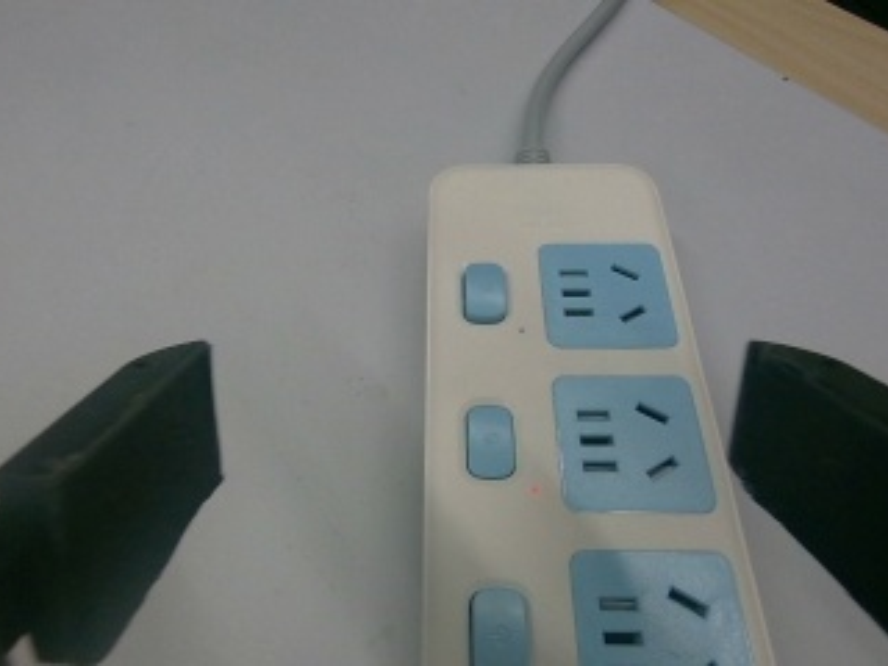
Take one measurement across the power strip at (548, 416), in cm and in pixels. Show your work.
Physical size ≈ 6.8 cm
Edges: (428, 416), (711, 416)
Apparent size = 711 - 428 = 283 px
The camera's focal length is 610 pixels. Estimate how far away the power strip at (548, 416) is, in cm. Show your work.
Depth = focal length * physical size / apparent size = 610 * 6.8 / 283 = 14.7 cm
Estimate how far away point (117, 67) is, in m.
0.271
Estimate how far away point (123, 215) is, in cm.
22.4
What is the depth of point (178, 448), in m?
0.082
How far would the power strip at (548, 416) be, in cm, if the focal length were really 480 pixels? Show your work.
Depth = focal length * physical size / apparent size = 480 * 6.8 / 283 = 11.5 cm
